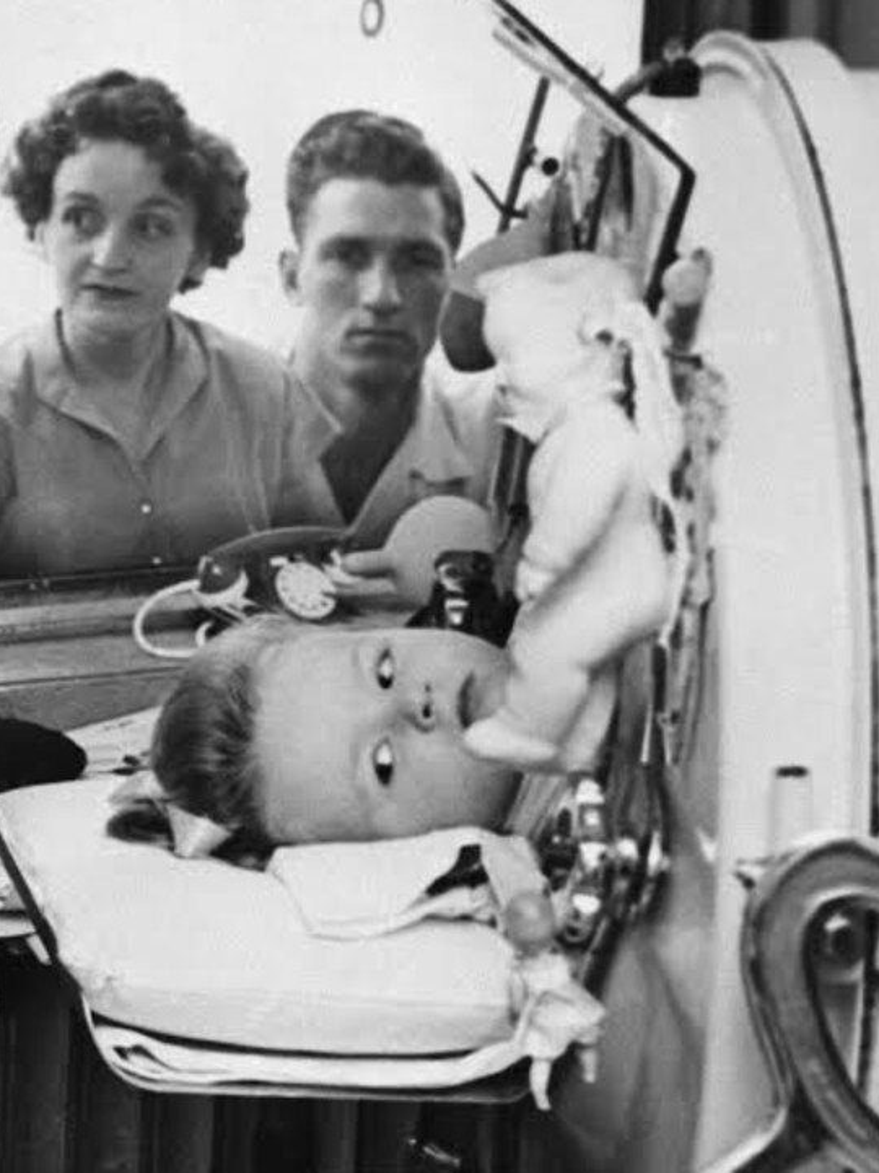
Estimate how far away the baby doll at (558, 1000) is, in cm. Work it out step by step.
Edge pixels: (520, 893), (549, 1106)
Physical size across the view ~ 13.9 cm
Size in the image = sqrt((549 - 520)**2 + (1106 - 893)**2) = 215 px
Focal length ~ 2990 px
Distance from the camera = focal length * physical size / size in the image = 2990 * 13.9 / 215 = 193.3 cm
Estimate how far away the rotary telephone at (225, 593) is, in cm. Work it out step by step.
Edge pixels: (141, 602), (346, 547)
Physical size across the view ~ 21.4 cm
Size in the image = sqrt((346 - 141)**2 + (602 - 547)**2) = 212 px
Distance from the camera = focal length * physical size / size in the image = 2990 * 21.4 / 212 = 301.8 cm
